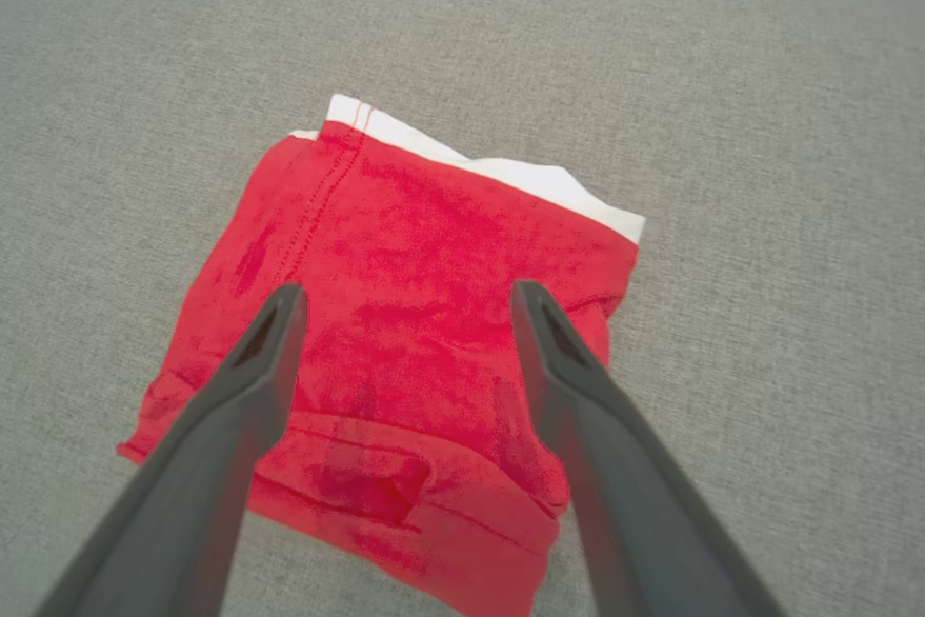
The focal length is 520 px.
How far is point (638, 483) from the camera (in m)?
0.065
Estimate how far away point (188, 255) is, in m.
0.254
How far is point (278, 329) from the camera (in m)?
0.095
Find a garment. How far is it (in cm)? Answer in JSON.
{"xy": [409, 471], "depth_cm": 15.9}
